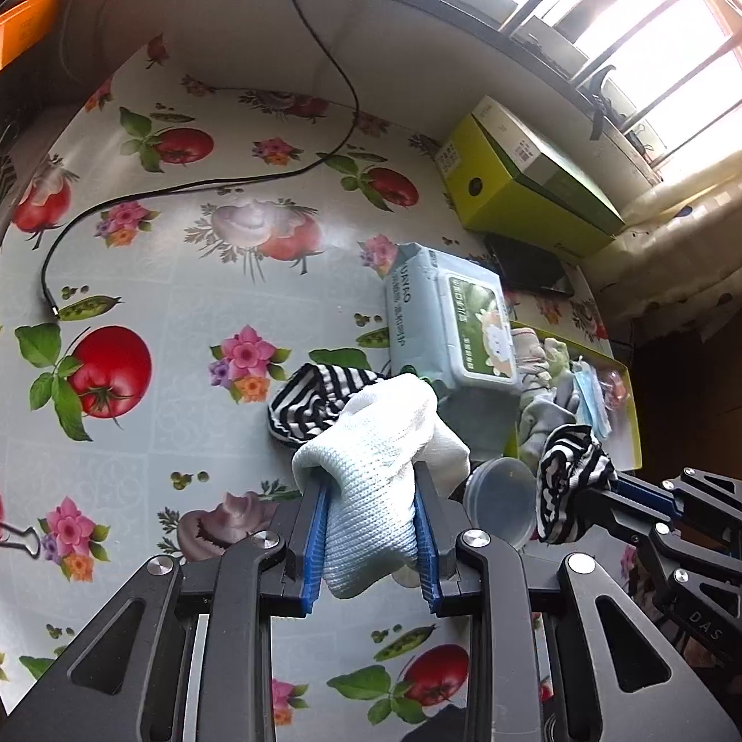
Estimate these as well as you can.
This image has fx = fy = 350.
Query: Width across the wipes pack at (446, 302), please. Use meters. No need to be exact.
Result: 0.10 m
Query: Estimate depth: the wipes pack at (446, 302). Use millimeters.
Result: 250 mm
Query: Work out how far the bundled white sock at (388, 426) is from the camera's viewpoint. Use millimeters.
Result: 107 mm
